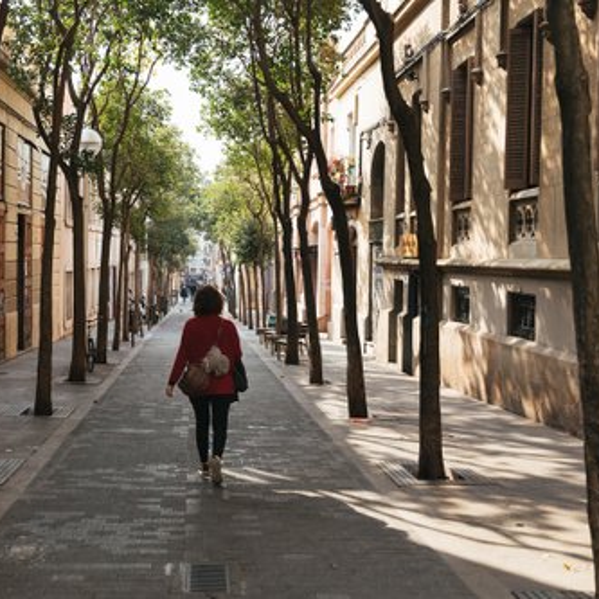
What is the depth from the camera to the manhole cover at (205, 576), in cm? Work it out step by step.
Opposite edges: (183, 577), (228, 578)
Real span across the line of sight ~ 28.8 cm
Span in the image = sqrt((228 - 183)**2 + (578 - 577)**2) = 45 px
Focal length ~ 990 px
Distance from the camera = focal length * real span / span in the image = 990 * 28.8 / 45 = 633.6 cm
